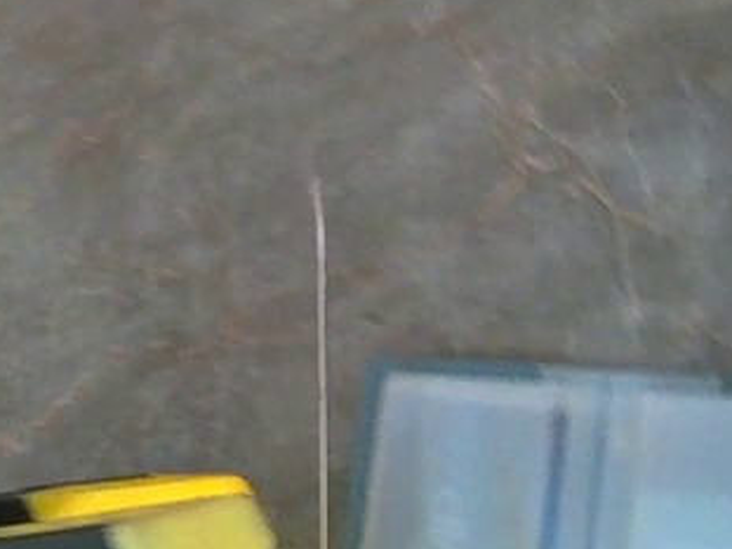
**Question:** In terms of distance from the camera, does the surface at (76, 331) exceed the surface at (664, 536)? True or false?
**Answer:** true

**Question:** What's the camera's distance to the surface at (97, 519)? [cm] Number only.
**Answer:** 19.4

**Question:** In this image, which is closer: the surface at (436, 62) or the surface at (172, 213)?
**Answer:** surface at (436, 62)

